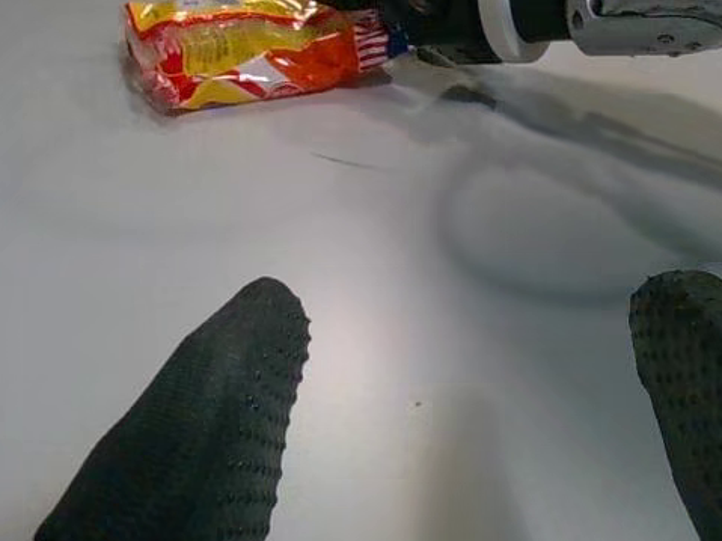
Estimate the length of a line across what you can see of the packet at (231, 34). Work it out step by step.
Physical size ~ 10.2 cm
Endpoints: (129, 52), (362, 13)
Apparent size = sqrt((362 - 129)**2 + (52 - 13)**2) = 236 px
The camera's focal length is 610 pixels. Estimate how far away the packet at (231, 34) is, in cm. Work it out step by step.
Distance from the camera = focal length * physical size / apparent size = 610 * 10.2 / 236 = 26.4 cm
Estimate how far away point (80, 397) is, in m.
0.15
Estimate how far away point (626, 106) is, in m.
0.27
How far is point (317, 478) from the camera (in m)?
0.14
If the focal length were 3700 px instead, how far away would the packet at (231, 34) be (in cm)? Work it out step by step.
Distance from the camera = focal length * physical size / apparent size = 3700 * 10.2 / 236 = 159.9 cm
